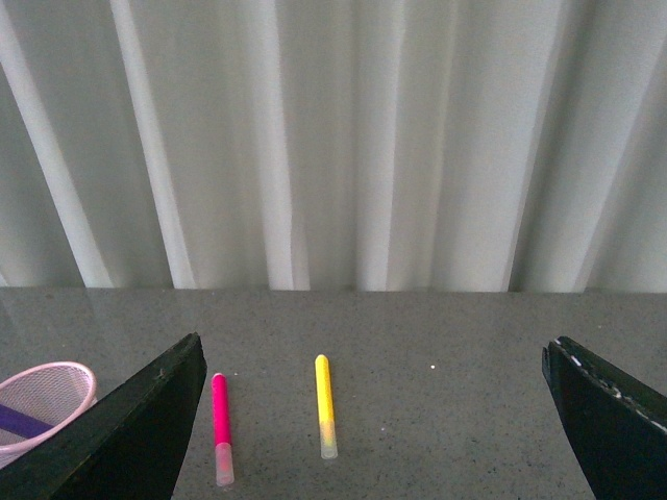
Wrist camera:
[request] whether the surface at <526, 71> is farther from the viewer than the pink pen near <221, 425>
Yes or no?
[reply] Yes
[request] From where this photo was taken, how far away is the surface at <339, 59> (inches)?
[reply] 20.8 in
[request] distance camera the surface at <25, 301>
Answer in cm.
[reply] 64.1 cm
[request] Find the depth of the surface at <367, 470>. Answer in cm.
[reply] 38.9 cm
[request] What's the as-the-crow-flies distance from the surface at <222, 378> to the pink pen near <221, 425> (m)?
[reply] 0.069 m
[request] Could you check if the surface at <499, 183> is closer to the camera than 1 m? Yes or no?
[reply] Yes
